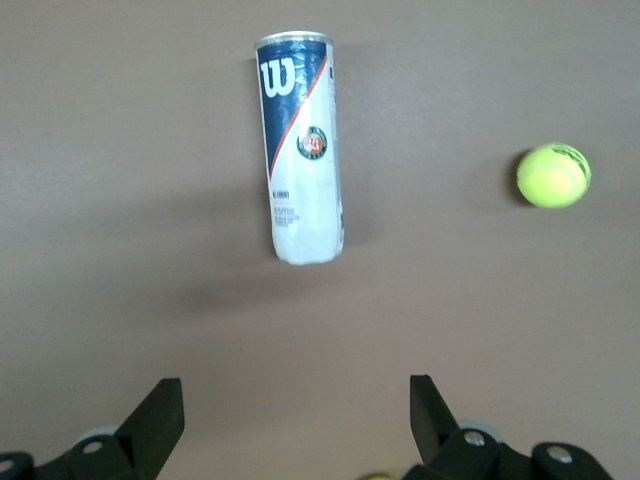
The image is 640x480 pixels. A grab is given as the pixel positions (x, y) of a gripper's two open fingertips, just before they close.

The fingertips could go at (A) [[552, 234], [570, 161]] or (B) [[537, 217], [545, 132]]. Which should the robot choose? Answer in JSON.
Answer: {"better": "B", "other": "finger_hits_object"}

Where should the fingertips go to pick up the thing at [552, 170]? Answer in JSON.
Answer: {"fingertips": [[539, 215], [555, 133]]}

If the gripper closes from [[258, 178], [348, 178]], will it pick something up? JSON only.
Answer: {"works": true}

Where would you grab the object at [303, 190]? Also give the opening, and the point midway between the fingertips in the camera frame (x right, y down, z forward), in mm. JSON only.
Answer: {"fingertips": [[256, 160], [347, 153]], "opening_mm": 90, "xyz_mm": [-20, -84, 382]}

